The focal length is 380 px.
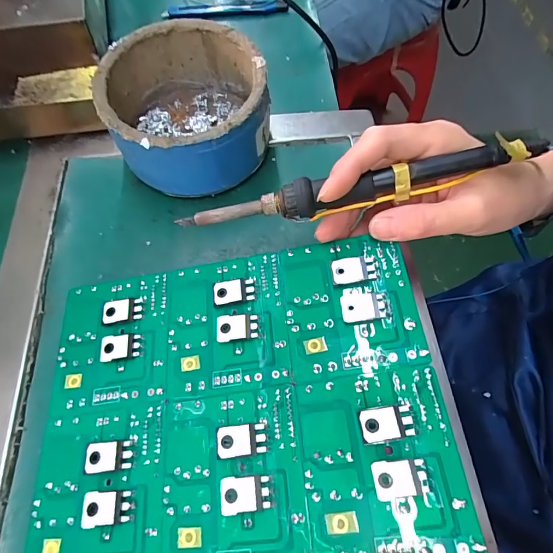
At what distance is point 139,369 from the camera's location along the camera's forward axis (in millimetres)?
224

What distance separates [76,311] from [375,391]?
193 millimetres

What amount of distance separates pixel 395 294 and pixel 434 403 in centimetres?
6.0

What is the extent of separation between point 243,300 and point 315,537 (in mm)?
123

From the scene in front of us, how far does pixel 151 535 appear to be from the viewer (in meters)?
0.186

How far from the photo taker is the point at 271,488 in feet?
0.603

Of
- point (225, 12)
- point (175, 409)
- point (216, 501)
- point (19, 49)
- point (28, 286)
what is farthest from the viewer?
point (225, 12)

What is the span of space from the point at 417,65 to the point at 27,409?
109.5 centimetres

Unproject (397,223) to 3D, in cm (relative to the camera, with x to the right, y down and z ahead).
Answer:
(6.9, -3.0, 21.8)

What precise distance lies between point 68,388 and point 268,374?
12.2cm

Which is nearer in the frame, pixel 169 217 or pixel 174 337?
pixel 174 337

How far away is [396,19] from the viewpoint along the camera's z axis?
0.799 metres

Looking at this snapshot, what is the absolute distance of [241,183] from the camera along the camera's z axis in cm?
30.9

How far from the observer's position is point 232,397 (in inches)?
8.16

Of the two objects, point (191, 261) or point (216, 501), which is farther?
point (191, 261)

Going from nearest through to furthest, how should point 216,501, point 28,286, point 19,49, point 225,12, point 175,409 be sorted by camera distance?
point 216,501 < point 175,409 < point 28,286 < point 19,49 < point 225,12

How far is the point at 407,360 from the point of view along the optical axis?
19.8 cm

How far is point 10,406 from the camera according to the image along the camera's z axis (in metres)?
0.232

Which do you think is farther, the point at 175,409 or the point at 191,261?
the point at 191,261

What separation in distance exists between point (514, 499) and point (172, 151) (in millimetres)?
360

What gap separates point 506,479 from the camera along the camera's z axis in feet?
0.986

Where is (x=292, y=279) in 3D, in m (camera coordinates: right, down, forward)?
(0.010, 0.002, 0.231)

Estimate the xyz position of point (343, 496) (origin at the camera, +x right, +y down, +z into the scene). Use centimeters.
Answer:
(3.1, 10.2, 17.8)
